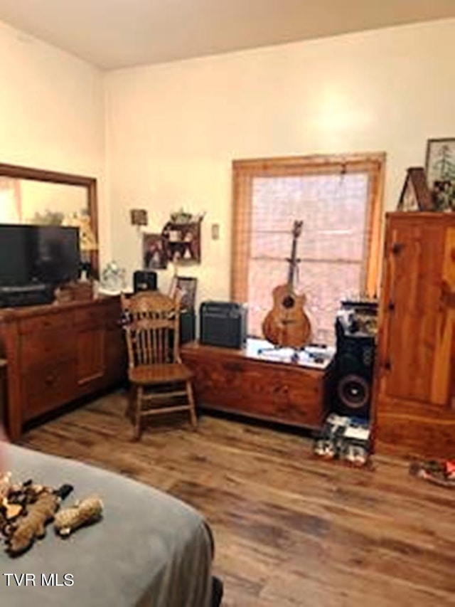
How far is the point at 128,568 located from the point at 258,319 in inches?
109

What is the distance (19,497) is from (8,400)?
6.09ft

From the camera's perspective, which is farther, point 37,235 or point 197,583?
point 37,235

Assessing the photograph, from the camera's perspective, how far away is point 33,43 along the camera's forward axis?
11.0 feet

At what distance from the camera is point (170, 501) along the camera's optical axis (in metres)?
1.38

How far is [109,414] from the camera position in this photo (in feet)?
11.5

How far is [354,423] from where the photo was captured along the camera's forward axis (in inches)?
123

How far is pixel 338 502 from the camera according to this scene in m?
2.42

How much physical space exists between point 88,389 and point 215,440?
1130 mm

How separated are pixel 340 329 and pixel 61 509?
2.31 meters

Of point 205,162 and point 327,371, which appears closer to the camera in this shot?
point 327,371

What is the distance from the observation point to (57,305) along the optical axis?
3.22 m

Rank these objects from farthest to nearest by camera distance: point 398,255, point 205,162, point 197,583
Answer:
point 205,162, point 398,255, point 197,583

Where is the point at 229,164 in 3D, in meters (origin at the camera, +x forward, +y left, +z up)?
(3.70, -0.02, 1.09)

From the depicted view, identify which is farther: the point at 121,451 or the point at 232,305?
the point at 232,305

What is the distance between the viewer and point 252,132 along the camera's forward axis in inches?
141

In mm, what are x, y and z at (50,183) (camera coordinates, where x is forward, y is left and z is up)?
(3656, 1375, 926)

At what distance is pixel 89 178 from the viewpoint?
4016 millimetres

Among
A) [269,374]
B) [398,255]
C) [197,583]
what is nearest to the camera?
[197,583]

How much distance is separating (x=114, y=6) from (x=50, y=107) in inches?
40.8

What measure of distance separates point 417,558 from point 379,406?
987mm

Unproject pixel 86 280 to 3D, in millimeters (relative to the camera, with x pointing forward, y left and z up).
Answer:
(3834, 1147, 185)

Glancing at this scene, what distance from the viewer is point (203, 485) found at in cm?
256
